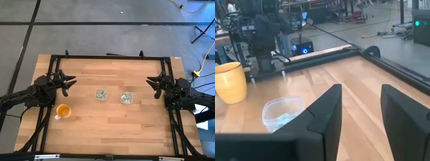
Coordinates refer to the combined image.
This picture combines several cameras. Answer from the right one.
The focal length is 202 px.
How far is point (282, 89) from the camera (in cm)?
62.2
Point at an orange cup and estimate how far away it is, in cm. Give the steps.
Pixel: (228, 82)
Edges: (222, 63), (237, 102)
Size in the image = sqrt((237 - 222)^2 + (102 - 63)^2) = 42 px
Actual size: about 12.4 cm
Depth = focal length * actual size / size in the image = 202 * 12.4 / 42 = 59.6 cm
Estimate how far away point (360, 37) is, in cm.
432.6
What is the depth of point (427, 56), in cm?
320.1
